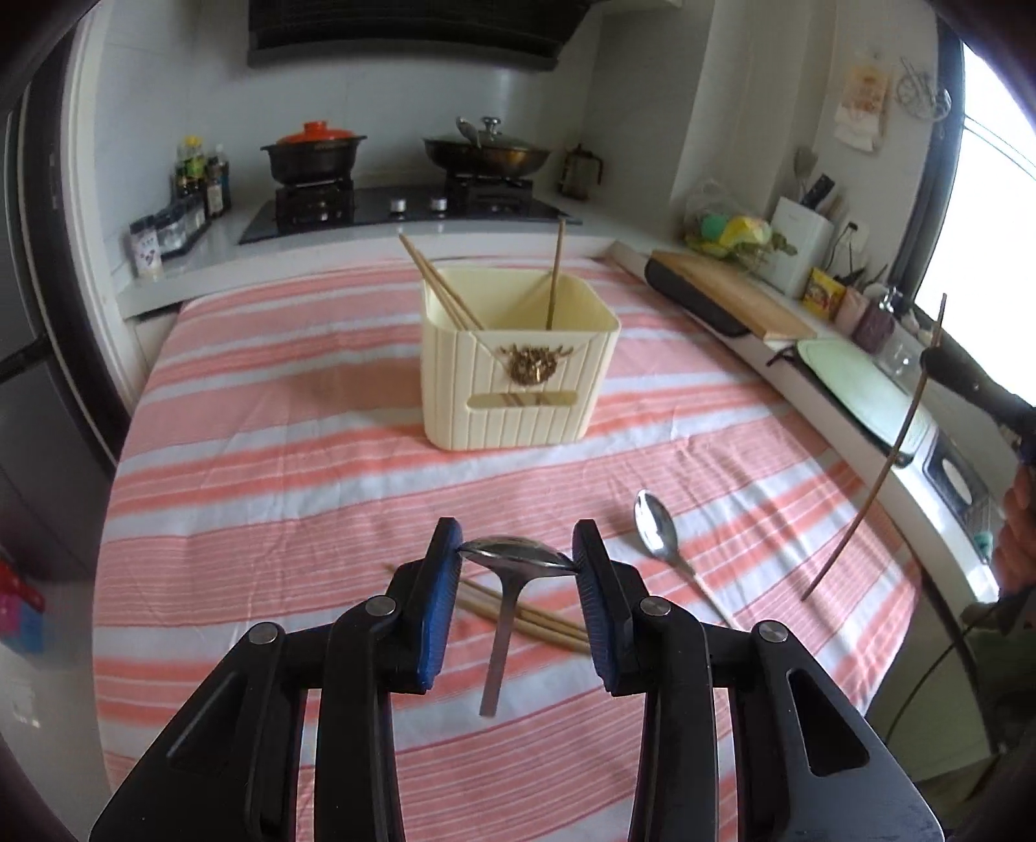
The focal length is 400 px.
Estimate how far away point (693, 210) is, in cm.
85.9
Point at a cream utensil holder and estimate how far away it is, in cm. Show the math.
Location: (509, 384)
Opposite edges: (421, 358), (610, 358)
Size in the image = 610 − 421 = 189 px
True size ≈ 15.4 cm
Depth = focal length × true size / size in the image = 400 × 15.4 / 189 = 32.6 cm
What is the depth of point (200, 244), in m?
0.57
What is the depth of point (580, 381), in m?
0.34
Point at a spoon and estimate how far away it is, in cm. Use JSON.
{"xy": [656, 527], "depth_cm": 31.7}
